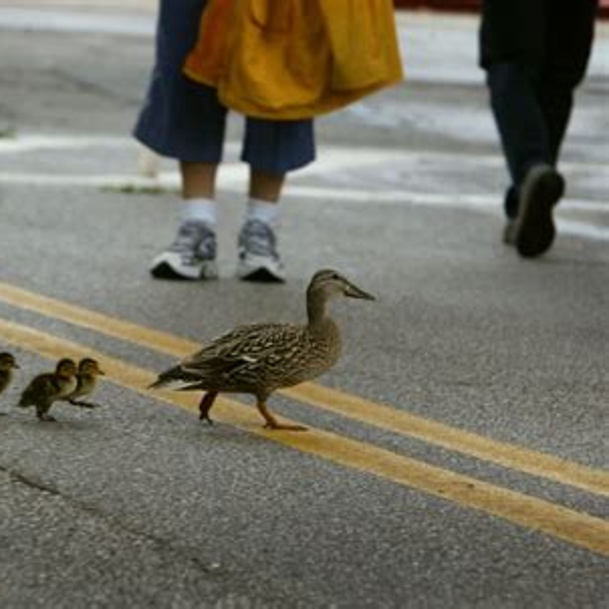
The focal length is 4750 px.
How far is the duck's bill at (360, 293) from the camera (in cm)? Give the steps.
Endpoints: (343, 293), (375, 297)
True span: about 9.1 cm
Apparent span = sqrt((375 - 343)^2 + (297 - 293)^2) = 32 px
Depth = focal length * true span / apparent span = 4750 * 9.1 / 32 = 1350.8 cm
